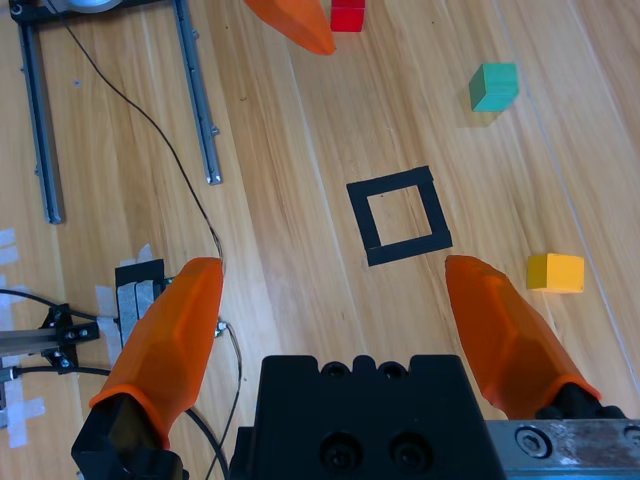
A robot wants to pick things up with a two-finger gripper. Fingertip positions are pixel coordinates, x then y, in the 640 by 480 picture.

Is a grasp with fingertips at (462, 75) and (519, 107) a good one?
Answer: Yes

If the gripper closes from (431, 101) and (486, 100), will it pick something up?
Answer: No

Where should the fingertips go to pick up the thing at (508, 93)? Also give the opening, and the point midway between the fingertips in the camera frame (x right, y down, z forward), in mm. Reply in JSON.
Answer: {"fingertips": [[476, 65], [505, 120]], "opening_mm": 80, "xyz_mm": [211, -192, 480]}

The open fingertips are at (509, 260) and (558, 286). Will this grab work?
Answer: No

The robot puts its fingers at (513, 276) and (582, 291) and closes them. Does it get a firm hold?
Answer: Yes

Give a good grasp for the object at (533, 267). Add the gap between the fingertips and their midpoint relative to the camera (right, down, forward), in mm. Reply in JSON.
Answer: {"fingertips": [[541, 242], [543, 307]], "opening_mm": 74, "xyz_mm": [254, 30, 443]}

